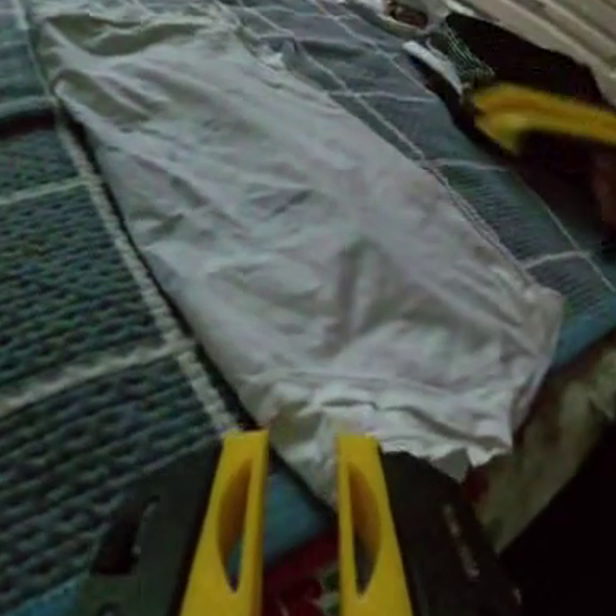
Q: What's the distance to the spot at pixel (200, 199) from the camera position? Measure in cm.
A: Around 34.0 centimeters.
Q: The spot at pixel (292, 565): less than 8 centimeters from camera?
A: No.
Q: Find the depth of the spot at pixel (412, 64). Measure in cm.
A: Roughly 80.2 centimeters from the viewpoint.
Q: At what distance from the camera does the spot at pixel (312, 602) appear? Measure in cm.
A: 18.8 centimeters or so.
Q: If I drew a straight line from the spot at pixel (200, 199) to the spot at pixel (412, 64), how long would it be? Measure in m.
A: Best guess: 0.655 meters.
